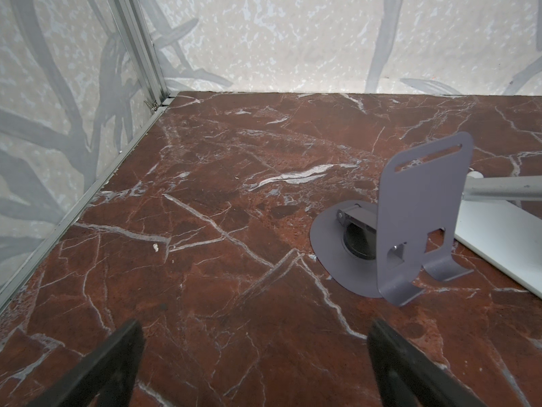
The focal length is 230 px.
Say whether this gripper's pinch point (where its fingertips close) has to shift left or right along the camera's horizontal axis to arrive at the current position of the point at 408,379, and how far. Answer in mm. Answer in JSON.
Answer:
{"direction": "right", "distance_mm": 49}

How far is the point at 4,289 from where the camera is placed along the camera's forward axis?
0.22 metres

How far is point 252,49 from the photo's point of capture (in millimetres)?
379

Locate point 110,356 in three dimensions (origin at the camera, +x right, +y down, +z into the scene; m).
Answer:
(-0.053, 0.047, 0.071)

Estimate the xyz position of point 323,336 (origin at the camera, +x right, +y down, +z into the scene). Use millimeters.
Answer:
(34, 83, 155)

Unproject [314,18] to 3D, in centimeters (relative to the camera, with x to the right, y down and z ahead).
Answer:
(6.3, -25.8, 34.3)

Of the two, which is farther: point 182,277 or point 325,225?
point 325,225

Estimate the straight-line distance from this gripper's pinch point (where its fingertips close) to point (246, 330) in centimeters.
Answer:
7.1

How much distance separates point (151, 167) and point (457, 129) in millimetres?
382

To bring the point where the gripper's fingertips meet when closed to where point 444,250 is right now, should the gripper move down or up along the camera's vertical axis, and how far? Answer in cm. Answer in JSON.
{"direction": "up", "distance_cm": 2.3}

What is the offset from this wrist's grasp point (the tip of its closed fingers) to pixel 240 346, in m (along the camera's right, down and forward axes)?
(-0.013, 0.038, 0.057)

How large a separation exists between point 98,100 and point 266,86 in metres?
0.27

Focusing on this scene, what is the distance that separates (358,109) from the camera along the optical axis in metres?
0.34

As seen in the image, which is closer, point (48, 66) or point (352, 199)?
point (352, 199)

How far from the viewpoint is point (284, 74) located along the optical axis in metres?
0.40

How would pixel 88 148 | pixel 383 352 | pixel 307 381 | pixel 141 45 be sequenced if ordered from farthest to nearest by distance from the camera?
pixel 141 45, pixel 88 148, pixel 307 381, pixel 383 352

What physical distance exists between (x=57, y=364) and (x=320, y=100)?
39.5 centimetres

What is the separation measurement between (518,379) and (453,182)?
0.375 ft

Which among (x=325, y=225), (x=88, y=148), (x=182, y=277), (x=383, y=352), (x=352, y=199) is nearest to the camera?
(x=383, y=352)

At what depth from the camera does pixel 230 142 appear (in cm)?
29.5

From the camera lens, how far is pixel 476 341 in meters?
0.15

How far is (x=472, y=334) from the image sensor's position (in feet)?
0.51

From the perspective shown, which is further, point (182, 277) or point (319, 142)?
point (319, 142)

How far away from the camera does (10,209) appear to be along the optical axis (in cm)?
22.6

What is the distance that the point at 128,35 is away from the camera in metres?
0.35

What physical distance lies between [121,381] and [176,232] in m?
0.14

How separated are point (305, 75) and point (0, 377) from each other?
0.47m
